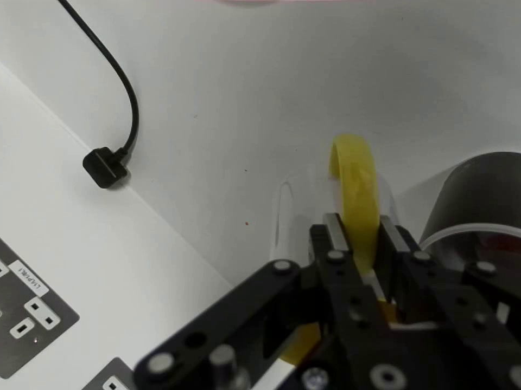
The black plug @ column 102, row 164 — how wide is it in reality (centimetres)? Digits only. 5.8
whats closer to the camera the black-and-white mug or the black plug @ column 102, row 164 black-and-white mug
